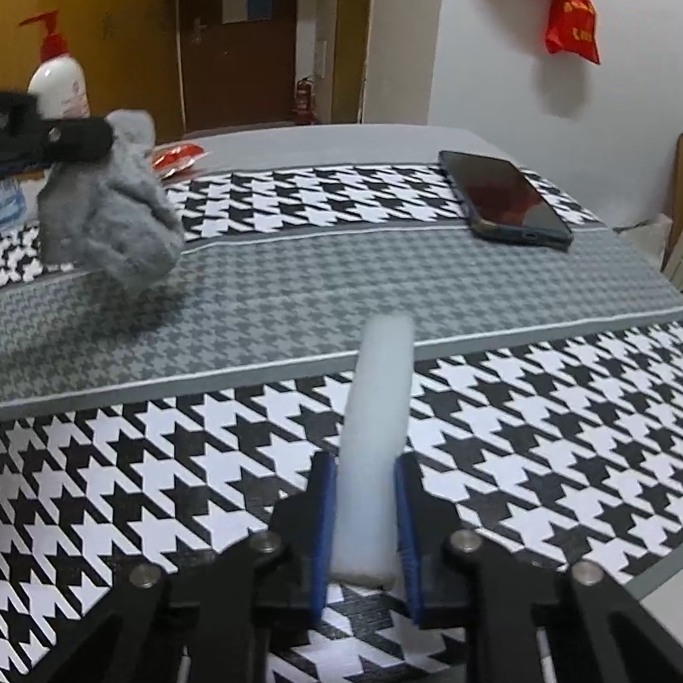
**i wonder if the white foam bar at column 379, row 399 is wider than 0.01 m**
Yes.

**Of the white foam bar at column 379, row 399 and the black phone at column 503, row 204, which one is farther from the camera?**
The black phone.

**Compute the norm of the vector from the white foam bar at column 379, row 399 to the black phone at column 503, row 204. Give it in m.**
Approximately 0.206 m.

